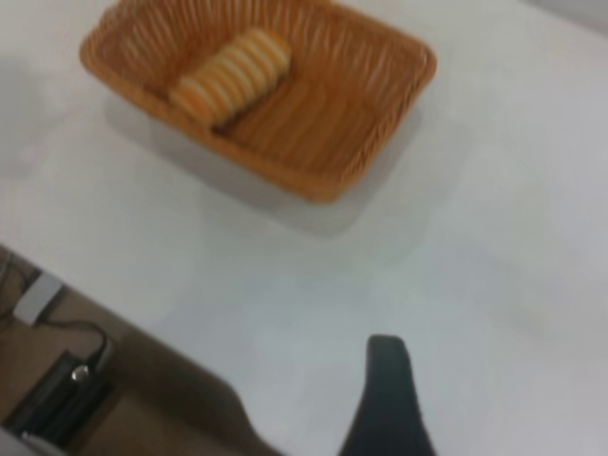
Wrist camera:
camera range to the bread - 57.0 cm.
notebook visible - 0.
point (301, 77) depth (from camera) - 62.0 cm.
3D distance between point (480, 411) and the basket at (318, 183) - 23.3 cm.
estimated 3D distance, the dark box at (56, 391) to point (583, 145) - 110.0 cm.
